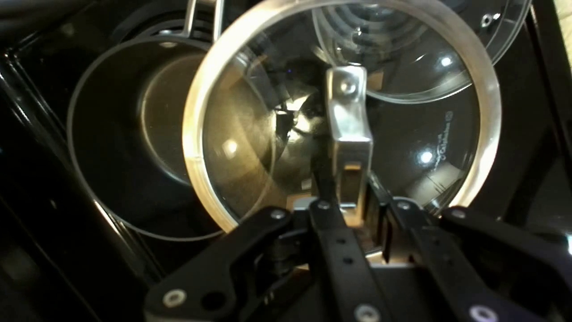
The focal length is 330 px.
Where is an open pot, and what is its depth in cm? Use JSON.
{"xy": [112, 143], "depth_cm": 32.4}
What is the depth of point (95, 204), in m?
0.422
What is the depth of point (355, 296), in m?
0.075
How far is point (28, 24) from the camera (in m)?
0.363
